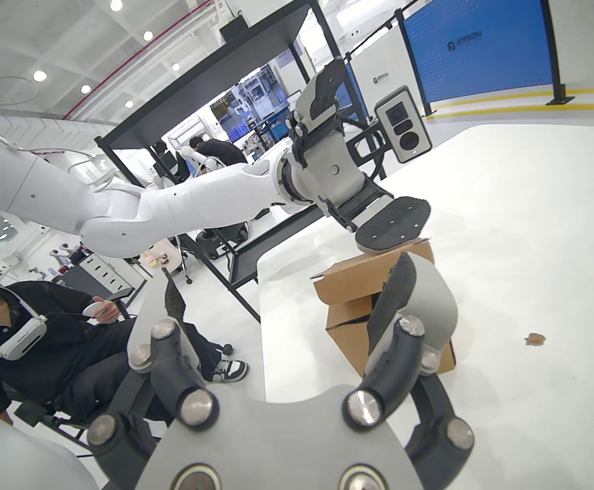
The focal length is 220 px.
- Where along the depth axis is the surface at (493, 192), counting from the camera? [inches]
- Its depth is about 11.8 in.
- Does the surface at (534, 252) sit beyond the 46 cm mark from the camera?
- nope
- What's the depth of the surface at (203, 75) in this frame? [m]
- It's roughly 0.618 m from the lens.
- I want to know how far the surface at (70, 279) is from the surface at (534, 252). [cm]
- Estimated: 314.7 cm.
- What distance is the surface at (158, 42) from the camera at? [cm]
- It's about 341.5 cm away.
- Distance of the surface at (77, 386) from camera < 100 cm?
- yep
